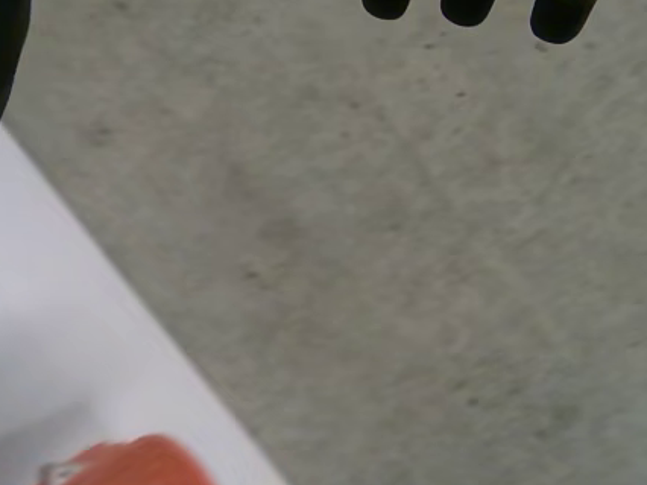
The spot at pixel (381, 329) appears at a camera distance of 596 millimetres.
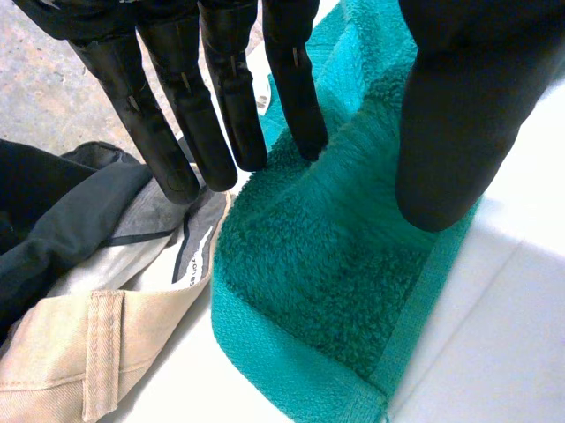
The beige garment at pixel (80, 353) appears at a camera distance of 141 millimetres.
